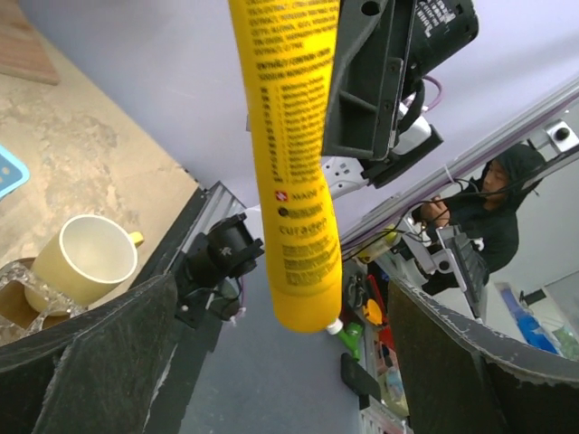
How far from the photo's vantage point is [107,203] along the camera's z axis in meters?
0.620

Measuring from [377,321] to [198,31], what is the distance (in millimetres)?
750

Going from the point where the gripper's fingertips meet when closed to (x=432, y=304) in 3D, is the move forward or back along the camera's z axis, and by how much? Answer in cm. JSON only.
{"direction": "back", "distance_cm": 3.9}

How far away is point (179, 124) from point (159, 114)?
0.045 m

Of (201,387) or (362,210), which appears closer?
(201,387)

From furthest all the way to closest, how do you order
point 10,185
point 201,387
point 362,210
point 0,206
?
point 362,210 → point 201,387 → point 0,206 → point 10,185

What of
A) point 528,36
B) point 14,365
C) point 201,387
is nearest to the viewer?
point 14,365

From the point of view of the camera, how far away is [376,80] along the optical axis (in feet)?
0.612

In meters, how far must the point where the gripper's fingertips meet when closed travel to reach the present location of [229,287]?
0.560

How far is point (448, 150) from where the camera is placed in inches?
32.13

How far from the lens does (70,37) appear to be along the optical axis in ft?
2.511

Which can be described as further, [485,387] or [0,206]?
[0,206]

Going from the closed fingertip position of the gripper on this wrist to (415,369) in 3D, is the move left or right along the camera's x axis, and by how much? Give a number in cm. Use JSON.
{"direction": "right", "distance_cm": 3.8}

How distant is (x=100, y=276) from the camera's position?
1.407 feet

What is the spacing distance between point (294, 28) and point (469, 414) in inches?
3.61

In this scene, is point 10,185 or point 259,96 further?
point 10,185

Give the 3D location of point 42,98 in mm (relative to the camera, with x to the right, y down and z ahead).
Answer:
(-401, -193, 638)

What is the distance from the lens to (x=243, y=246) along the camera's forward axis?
588 millimetres

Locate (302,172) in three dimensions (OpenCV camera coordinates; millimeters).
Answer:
(4, -13, 111)

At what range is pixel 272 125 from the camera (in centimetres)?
10.4

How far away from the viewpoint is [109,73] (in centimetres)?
79.7

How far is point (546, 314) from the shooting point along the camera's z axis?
2626 mm

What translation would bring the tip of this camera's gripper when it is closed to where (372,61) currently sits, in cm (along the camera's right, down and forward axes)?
(4.3, -10.0, 3.8)

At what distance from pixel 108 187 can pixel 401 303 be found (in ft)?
2.039

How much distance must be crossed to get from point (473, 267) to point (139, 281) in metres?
0.645

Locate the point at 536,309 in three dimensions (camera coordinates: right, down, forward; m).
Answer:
(1.750, 0.656, 2.688)

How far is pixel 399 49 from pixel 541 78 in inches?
27.40
